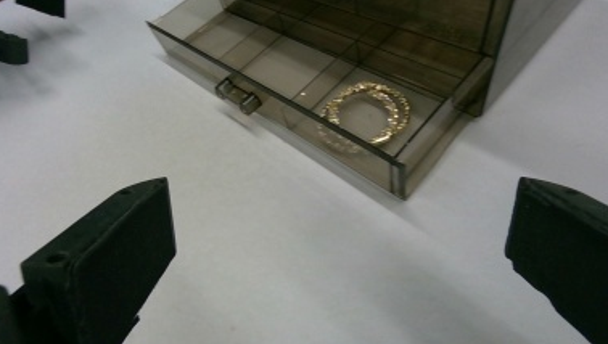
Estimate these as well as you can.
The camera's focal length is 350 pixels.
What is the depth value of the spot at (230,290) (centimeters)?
15.7cm from the camera.

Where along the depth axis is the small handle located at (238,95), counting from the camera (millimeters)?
Looks like 207mm.

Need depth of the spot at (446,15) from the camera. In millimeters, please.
155mm, roughly.

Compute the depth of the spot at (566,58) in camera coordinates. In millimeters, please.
Maybe 195mm.

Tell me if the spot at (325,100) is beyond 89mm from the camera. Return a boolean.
True

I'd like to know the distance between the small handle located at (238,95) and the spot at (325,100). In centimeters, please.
Close to 5.2cm.

